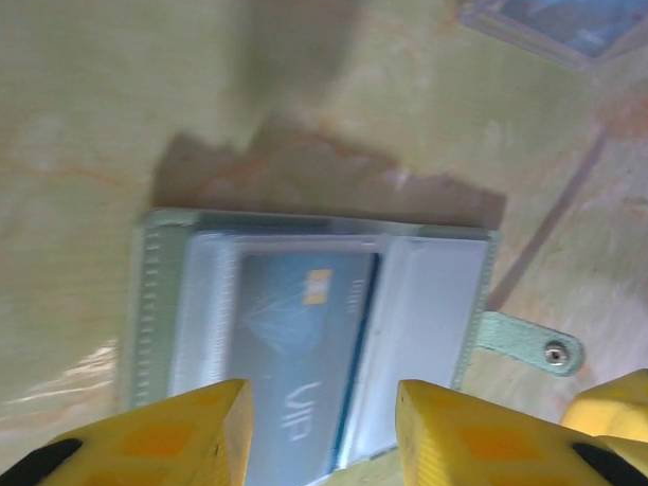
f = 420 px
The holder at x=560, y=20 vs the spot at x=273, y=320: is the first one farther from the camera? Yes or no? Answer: yes
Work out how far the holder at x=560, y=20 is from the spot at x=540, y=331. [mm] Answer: around 137 mm
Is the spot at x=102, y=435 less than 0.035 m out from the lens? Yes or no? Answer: no
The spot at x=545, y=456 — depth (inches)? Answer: around 2.4 in
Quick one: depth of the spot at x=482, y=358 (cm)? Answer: around 22.9 cm
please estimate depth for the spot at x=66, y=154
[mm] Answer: around 87 mm
